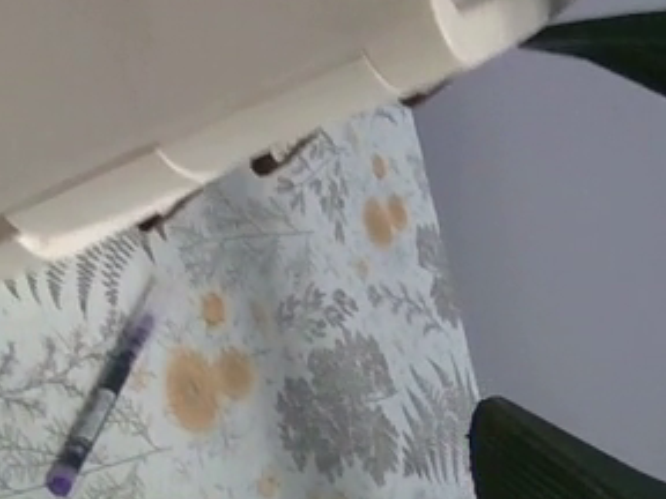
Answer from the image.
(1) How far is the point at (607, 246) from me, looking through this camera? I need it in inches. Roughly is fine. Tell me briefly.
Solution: The point at (607, 246) has a depth from the camera of 35 in.
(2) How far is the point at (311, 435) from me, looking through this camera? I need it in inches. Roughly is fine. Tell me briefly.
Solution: The point at (311, 435) has a depth from the camera of 24 in.
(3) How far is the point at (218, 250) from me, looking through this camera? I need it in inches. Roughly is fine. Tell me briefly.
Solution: The point at (218, 250) has a depth from the camera of 23 in.
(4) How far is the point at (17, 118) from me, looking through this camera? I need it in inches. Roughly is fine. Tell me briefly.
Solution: The point at (17, 118) has a depth from the camera of 13 in.
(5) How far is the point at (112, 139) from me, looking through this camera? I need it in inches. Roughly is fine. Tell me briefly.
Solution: The point at (112, 139) has a depth from the camera of 13 in.
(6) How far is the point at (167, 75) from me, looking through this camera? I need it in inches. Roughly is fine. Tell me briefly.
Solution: The point at (167, 75) has a depth from the camera of 12 in.
